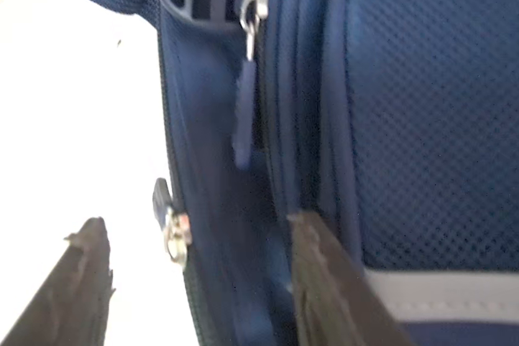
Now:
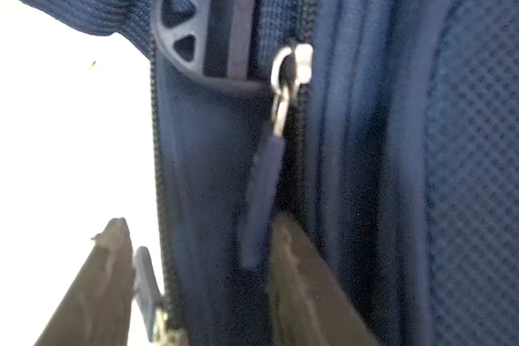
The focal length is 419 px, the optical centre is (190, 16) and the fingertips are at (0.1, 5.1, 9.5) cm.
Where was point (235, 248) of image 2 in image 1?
[230, 152]
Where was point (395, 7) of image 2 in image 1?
out of view
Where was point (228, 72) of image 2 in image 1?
[211, 16]
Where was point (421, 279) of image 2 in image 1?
[347, 152]
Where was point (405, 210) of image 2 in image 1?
[333, 99]
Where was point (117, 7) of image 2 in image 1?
out of view
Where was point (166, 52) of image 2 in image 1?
[165, 5]
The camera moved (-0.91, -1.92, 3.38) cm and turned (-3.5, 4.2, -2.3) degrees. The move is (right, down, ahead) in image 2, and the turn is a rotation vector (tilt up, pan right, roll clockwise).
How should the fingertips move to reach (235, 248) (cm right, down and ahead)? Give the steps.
Match in image 1: (230, 152)
Lens distortion: small
With the camera's turn undone = (230, 152) rotated by (3.5, -4.2, 2.3) degrees = (194, 125)
Disparity in y = 125 - 248 = -123 px
Pixels from centre = 125 - 16 = 109 px
Depth = (focal length * move down - pixels from centre * move ahead) / disparity = (419 * (-1.92) - 109 * 3.38) / (-123) = (-804.48 - 368.42) / (-123) = -1172.9 / (-123) = 9.5 cm
Right of the camera ≈ 1.0 cm
Down from the camera ≈ 4.9 cm
Offset = (right, down, depth) - fingertips = (1.0, 4.9, 9.5) - (0.1, 5.1, 9.5) = (0.9, -0.2, 0.0) cm
Between the fingers? yes
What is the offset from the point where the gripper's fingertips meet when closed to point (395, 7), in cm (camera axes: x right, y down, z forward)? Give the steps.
Match in image 1: out of view, so can't triangulate
Estimated depth ≈ 9.0 cm
Right of the camera = (x - centre x) * depth / focal length = (395 - 190) * 9.0 / 419 = 4.4 cm
Down from the camera = (y - centre y) * depth / focal length = (7 - 16) * 9.0 / 419 = -0.2 cm
Offset = (right, down, depth) - fingertips = (4.4, -0.2, 9.0) - (0.1, 5.1, 9.5) = (4.3, -5.3, -0.5) cm
Between the fingers? no
